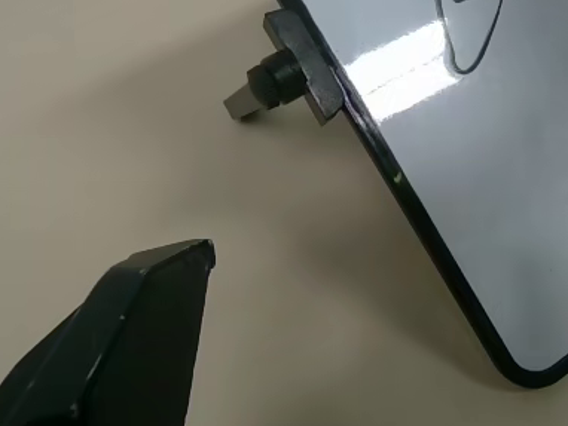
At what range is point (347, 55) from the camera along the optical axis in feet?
0.49

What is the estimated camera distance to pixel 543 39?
0.15 m

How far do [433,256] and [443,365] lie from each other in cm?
4.0

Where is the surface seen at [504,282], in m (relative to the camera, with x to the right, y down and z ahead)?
(0.059, 0.019, 0.150)

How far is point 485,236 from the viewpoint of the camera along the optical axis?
0.15 metres

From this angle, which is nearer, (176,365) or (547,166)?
(176,365)

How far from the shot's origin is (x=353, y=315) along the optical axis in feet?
0.58

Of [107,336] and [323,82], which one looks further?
[323,82]

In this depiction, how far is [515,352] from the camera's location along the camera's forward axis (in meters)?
0.15

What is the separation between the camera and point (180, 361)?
89 millimetres

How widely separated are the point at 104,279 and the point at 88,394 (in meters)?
0.02

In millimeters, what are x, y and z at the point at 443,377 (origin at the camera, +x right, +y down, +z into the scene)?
(47, 49, 168)

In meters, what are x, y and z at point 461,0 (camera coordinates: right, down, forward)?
(0.048, -0.058, 0.153)

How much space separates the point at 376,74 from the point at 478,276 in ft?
0.20

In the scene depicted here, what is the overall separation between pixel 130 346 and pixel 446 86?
112 millimetres

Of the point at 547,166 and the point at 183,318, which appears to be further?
the point at 547,166

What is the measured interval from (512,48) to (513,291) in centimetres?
6.7

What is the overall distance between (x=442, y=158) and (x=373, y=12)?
0.04m

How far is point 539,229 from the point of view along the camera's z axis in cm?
15.2

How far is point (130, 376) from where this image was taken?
71mm

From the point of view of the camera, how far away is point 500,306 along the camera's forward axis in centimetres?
15.0
